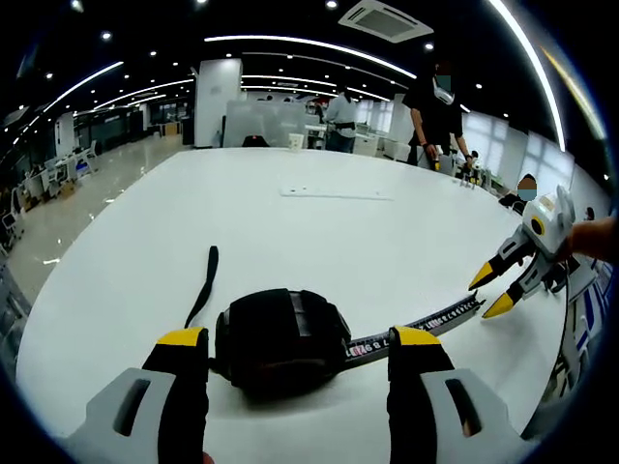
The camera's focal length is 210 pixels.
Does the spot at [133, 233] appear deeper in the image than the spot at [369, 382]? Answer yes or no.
yes
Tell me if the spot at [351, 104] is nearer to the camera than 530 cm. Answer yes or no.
yes
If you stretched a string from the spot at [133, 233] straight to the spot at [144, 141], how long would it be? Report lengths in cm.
580.3 cm
